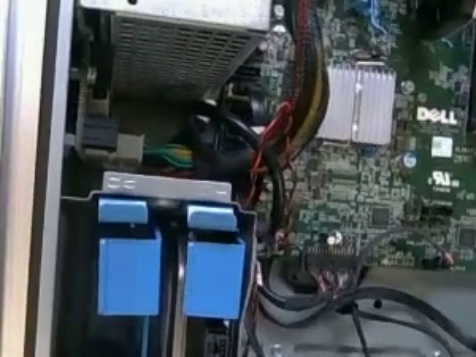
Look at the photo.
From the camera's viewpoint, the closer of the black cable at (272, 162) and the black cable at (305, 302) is the black cable at (272, 162).
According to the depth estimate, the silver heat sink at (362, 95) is 14 in from the camera.
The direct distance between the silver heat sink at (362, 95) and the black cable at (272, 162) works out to 4 in.
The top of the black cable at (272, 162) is 4 in above the work surface.
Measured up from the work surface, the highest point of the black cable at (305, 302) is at 2 in.
